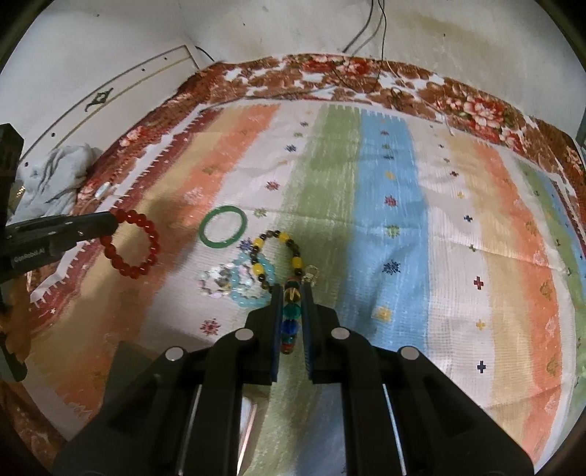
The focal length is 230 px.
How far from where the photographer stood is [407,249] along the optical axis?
0.27m

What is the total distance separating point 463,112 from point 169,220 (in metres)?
0.91

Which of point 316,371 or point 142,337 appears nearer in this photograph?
point 316,371

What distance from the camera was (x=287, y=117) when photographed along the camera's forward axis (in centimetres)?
50.7

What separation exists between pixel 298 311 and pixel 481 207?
39.8cm

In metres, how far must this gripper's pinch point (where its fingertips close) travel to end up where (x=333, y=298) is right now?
0.13

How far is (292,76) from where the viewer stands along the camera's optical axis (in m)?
0.68

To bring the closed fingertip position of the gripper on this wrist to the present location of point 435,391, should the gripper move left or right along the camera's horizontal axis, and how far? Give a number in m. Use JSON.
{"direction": "right", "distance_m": 0.044}

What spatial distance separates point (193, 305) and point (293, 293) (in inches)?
7.25

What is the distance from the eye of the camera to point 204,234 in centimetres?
31.0

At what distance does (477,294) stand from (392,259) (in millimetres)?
137

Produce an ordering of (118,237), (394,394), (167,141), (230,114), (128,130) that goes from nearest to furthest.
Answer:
(394,394) < (118,237) < (167,141) < (230,114) < (128,130)

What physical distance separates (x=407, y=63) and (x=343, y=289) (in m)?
0.93

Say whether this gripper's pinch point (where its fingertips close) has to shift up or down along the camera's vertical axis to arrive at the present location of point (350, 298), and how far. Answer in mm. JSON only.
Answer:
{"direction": "down", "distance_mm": 32}

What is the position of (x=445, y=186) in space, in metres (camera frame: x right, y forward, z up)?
(0.276, 0.332, 0.091)

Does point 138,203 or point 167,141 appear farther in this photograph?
point 167,141

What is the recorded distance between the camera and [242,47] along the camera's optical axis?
79.1cm

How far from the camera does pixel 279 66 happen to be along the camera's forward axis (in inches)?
29.15

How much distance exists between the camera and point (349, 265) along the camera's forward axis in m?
0.27

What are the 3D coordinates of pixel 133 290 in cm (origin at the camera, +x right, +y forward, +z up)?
(-22.4, 25.1, -7.6)

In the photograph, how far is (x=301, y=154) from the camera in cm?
40.7

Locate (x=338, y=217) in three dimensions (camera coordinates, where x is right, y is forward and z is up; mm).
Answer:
(64, 311, 28)

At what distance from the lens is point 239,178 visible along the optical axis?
0.38 metres

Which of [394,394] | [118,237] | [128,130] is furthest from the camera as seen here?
[128,130]

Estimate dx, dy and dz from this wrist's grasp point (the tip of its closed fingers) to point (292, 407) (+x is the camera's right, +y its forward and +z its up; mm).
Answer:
(-2, 45, -130)

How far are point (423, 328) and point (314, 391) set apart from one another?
13.7cm

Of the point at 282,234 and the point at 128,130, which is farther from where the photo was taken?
the point at 128,130
